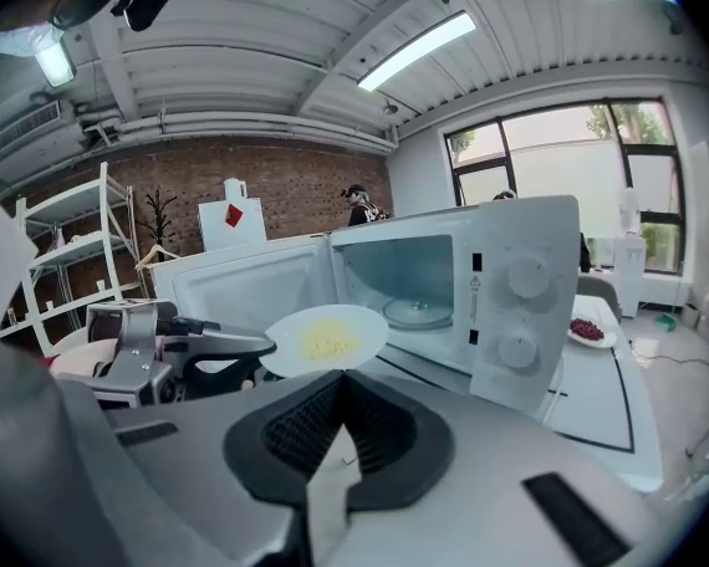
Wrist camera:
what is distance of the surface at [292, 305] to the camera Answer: 366 millimeters
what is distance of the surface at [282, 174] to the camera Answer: 2033 millimeters
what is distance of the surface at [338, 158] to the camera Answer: 2494 millimeters
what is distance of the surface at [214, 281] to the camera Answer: 252 millimeters
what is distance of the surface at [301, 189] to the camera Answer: 2212 millimeters
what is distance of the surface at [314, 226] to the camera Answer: 2387 millimeters
